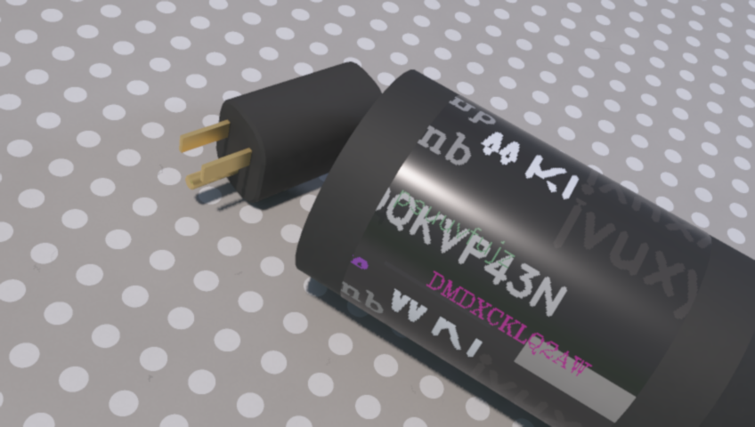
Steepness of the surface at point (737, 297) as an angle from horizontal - 6 degrees
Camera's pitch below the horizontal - 49 degrees
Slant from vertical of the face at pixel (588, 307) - 46 degrees
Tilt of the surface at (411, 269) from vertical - 24 degrees
